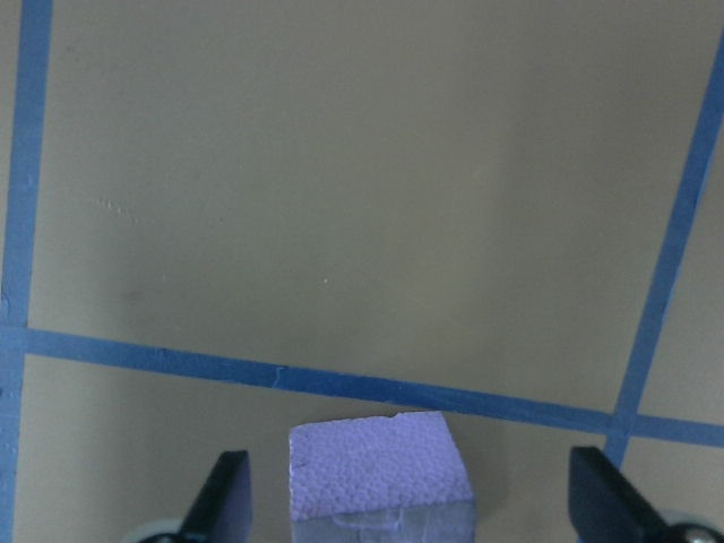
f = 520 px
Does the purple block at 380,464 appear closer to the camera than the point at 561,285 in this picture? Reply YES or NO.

YES

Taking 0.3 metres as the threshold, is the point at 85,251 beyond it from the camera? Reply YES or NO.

NO

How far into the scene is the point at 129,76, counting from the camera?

17.9 centimetres

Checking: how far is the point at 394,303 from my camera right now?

20.0 centimetres

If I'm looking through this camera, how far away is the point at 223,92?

18.2 centimetres

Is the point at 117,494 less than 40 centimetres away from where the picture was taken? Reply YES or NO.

YES

